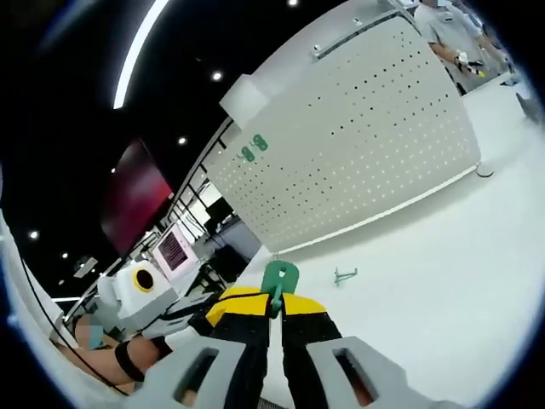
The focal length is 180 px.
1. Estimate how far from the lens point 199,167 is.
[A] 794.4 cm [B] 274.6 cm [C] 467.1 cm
C
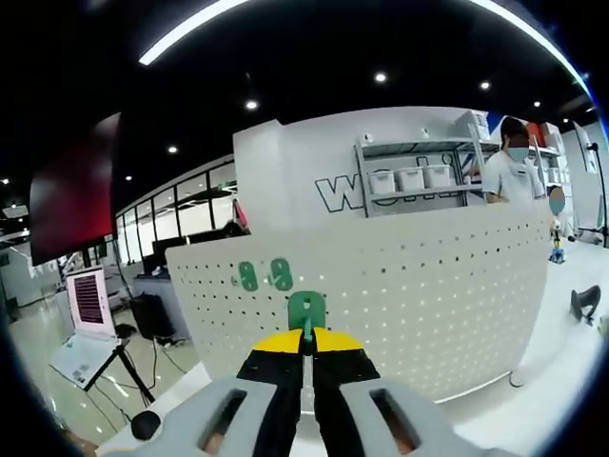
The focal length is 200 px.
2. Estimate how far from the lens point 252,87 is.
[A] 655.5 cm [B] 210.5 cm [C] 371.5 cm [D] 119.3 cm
B
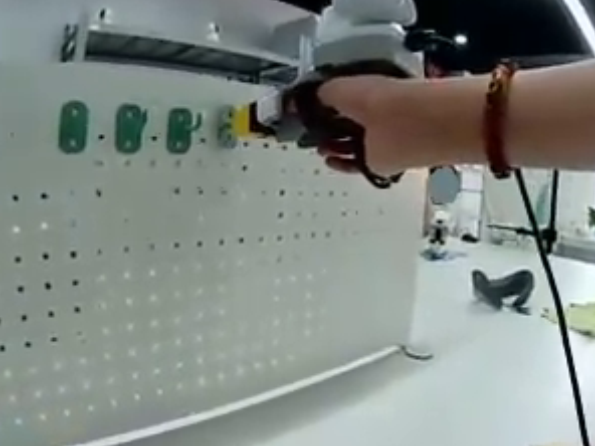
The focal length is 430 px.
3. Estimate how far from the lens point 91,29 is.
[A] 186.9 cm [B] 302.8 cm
A
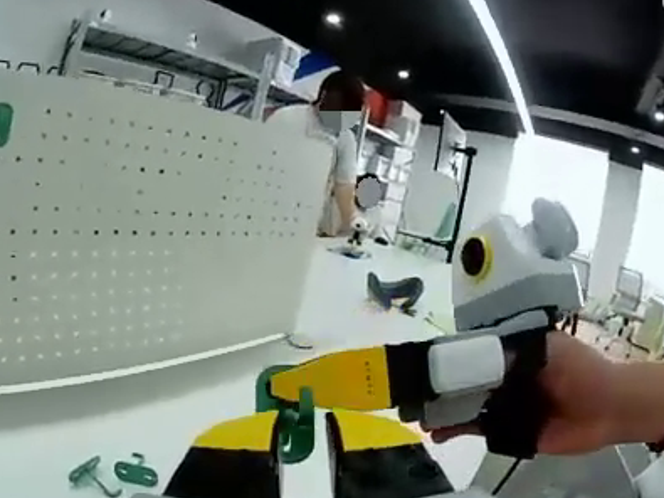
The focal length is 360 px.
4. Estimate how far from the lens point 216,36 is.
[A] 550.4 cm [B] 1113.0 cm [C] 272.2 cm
C
